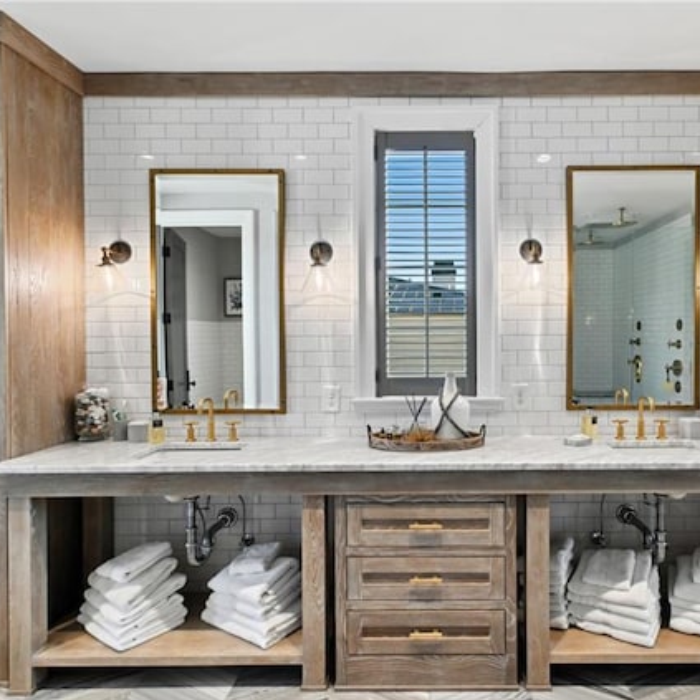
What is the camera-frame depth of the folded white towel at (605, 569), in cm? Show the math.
Edge pixels: (584, 568), (635, 568)
Actual size across the line of sight: about 22.8 cm
Apparent size = 635 - 584 = 51 px
Focal length: about 740 px
Depth = focal length * actual size / apparent size = 740 * 22.8 / 51 = 330.8 cm
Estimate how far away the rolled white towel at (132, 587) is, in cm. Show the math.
Edge pixels: (84, 592), (174, 573)
Actual size across the line of sight: about 39.6 cm
Apparent size = sqrt((174 - 84)^2 + (592 - 573)^2) = 92 px
Depth = focal length * actual size / apparent size = 740 * 39.6 / 92 = 318.5 cm
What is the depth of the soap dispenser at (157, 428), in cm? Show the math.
Edge pixels: (157, 413), (157, 444)
Actual size across the line of sight: about 15.2 cm
Apparent size = 444 - 413 = 31 px
Depth = focal length * actual size / apparent size = 740 * 15.2 / 31 = 362.8 cm
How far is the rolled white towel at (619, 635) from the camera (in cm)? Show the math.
Edge pixels: (571, 624), (656, 638)
Actual size across the line of sight: about 36.3 cm
Apparent size = sqrt((656 - 571)^2 + (638 - 624)^2) = 86 px
Depth = focal length * actual size / apparent size = 740 * 36.3 / 86 = 312.3 cm
